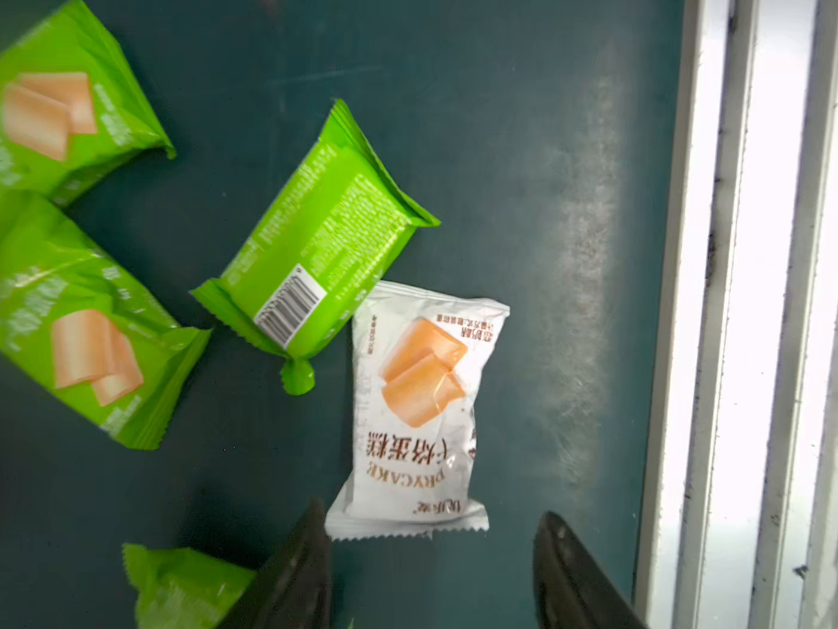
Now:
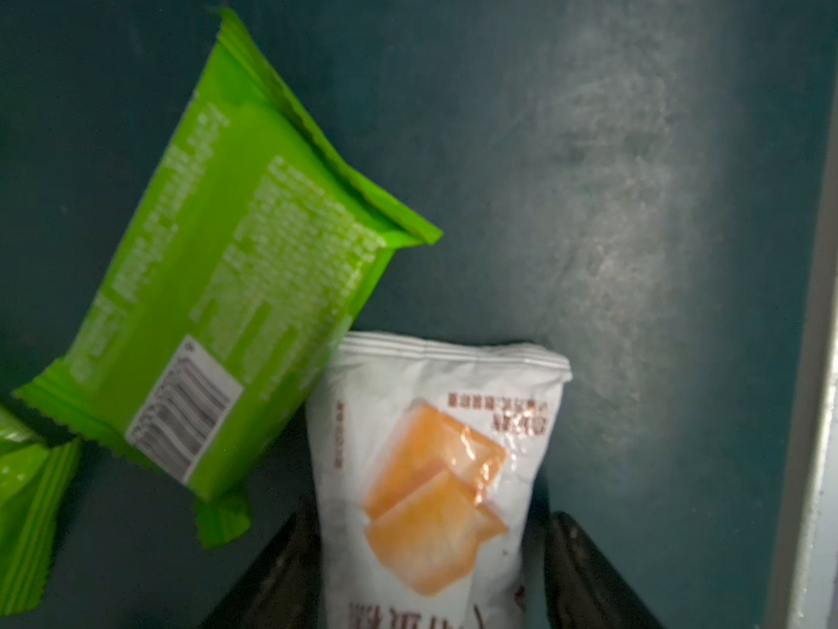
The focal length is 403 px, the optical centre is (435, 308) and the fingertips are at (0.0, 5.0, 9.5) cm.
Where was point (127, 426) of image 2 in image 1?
[256, 312]
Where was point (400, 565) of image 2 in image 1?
[400, 409]
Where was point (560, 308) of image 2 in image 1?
[509, 280]
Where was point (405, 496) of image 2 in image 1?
[408, 368]
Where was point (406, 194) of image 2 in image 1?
[423, 202]
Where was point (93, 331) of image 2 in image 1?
[244, 258]
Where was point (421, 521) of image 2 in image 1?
[416, 382]
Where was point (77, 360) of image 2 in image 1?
[232, 273]
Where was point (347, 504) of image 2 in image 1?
[373, 374]
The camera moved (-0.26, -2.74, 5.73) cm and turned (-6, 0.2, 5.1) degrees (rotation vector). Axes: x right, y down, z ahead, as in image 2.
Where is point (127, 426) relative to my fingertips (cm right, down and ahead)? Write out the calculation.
In image 1: (256, 312)
Lens distortion: small
Corrected for the turn = (256, 312) rotated by (6, -0.2, -5.1) degrees = (253, 286)
Shift in y = 286 - 426 = -140 px
Pixels from centre = 286 - 308 = -22 px
Depth = (focal length × move down - pixels from centre × move ahead) / shift = (403 × (-2.74) - (-22) × 5.73) / (-140) = (-1104.22 - (-126.06)) / (-140) = -978.16 / (-140) = 7.0 cm
Right of the camera = (x - centre x) × depth / focal length = (127 - 435) × 7.0 / 403 = -5.3 cm
Down from the camera = (y - centre y) × depth / focal length = (426 - 308) × 7.0 / 403 = 2.0 cm
From the fingertips = (right, down, depth) - fingertips = (-5.3, 2.0, 7.0) - (0.0, 5.0, 9.5) = (-5.3, -3.0, -2.5) cm
Between the fingers? no
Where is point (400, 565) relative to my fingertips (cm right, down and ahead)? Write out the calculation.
In image 1: (400, 409)
Lens distortion: small
Corrected for the turn = (400, 409) rotated by (6, -0.2, -5.1) degrees = (406, 368)
Shift in y = 368 - 565 = -197 px
Pixels from centre = 368 - 308 = 60 px
Depth = (focal length × move down - pixels from centre × move ahead) / shift = (403 × (-2.74) - 60 × 5.73) / (-197) = (-1104.22 - 343.8) / (-197) = -1448.02 / (-197) = 7.4 cm
Right of the camera ≈ -0.6 cm
Down from the camera ≈ 4.5 cm
From the fingertips = (right, down, depth) - fingertips = (-0.6, 4.5, 7.4) - (0.0, 5.0, 9.5) = (-0.6, -0.5, -2.1) cm
Between the fingers? maybe
